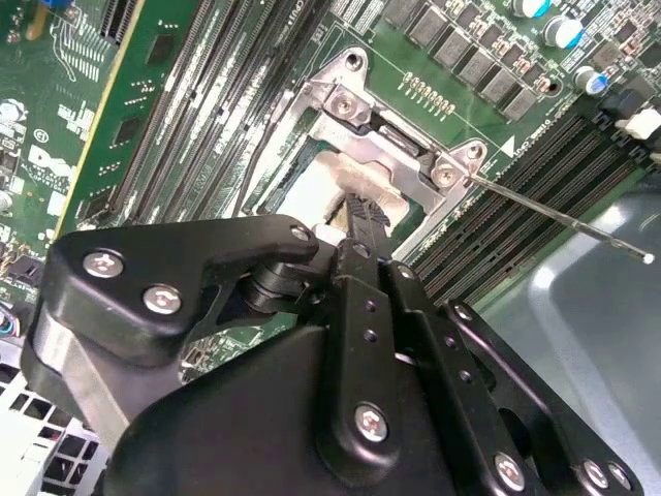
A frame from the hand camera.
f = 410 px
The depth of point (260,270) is 0.105 m.
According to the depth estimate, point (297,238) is 0.111 m from the camera.
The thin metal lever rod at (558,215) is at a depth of 0.114 m.
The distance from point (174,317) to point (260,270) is 0.040 m.
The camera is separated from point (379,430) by 0.062 m.
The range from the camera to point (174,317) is 0.067 m.
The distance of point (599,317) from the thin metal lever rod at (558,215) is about 0.065 m.
